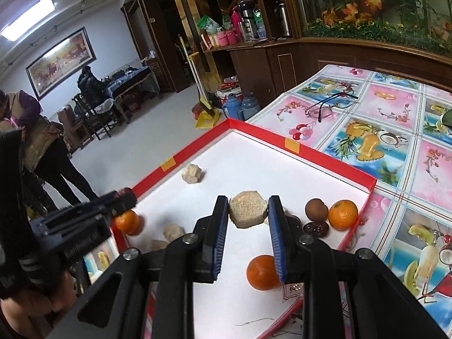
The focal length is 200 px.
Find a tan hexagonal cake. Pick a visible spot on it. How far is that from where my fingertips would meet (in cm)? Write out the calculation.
Where the fingertips would meet: pixel (248, 207), depth ≈ 12.9 cm
Tan hexagonal cake: pixel (247, 209), depth ≈ 11.9 cm
Forward = object depth − fingertip depth = 11.9 − 12.9 = -1.0 cm
Right of the fingertips ≈ 0.0 cm
Down from the fingertips ≈ -0.2 cm
Distance = √(forward² + right² + down²) = √((-1.0)² + 0.0² + (-0.2)²) = 1.0 cm
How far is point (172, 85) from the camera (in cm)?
342.7
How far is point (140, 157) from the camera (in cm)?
198.3
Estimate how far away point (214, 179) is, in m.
0.274
